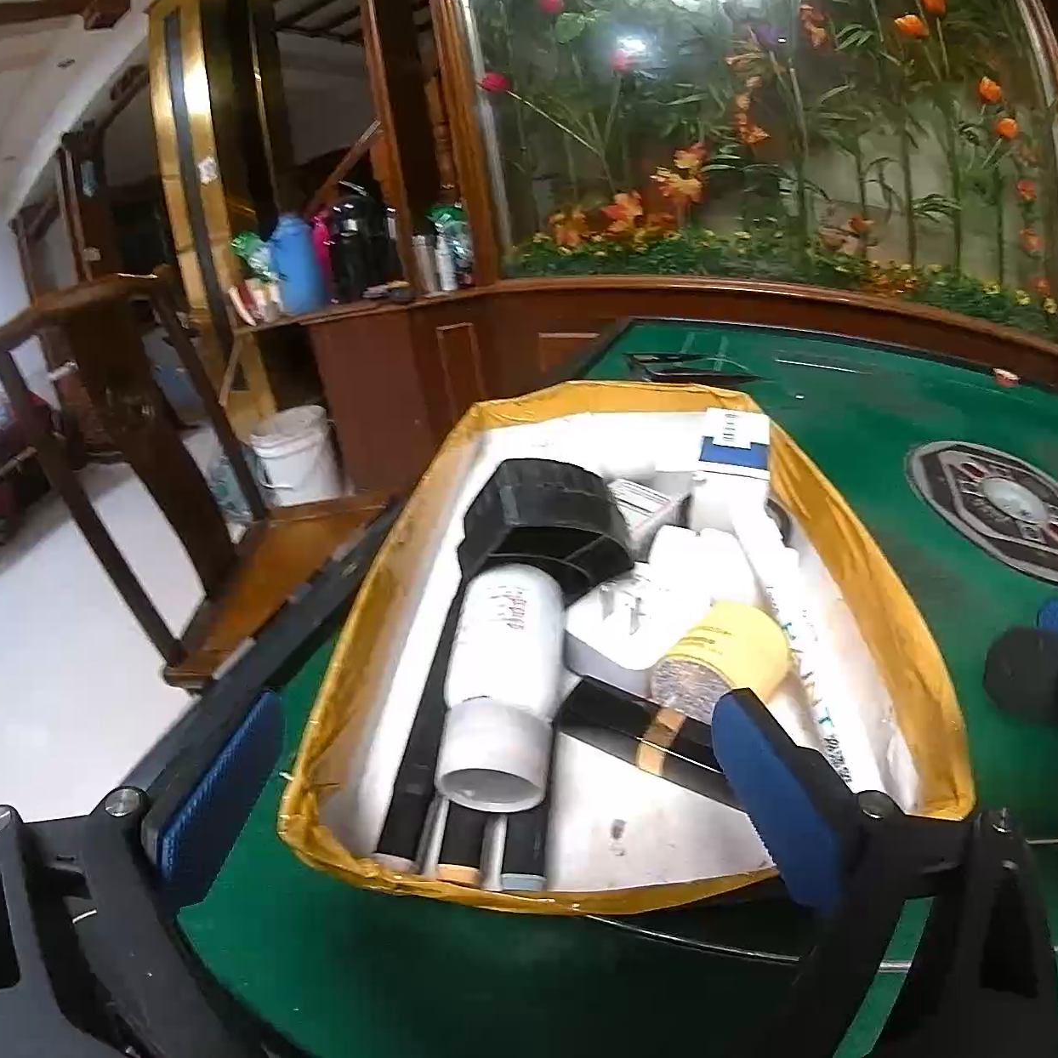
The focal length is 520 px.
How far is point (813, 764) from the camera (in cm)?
7.3
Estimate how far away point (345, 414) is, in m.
1.67
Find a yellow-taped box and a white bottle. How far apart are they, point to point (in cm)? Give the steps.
Yellow-taped box: at (338, 787), depth ≈ 14.3 cm
White bottle: at (503, 679), depth ≈ 13.9 cm
Gap across the image ≈ 6.4 cm
Depth gap = 14.3 − 13.9 = 0.4 cm
Distance = √(gap across the image² + depth gap²) = √(6.4² + 0.4²) = 6.4 cm
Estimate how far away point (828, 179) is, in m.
0.88
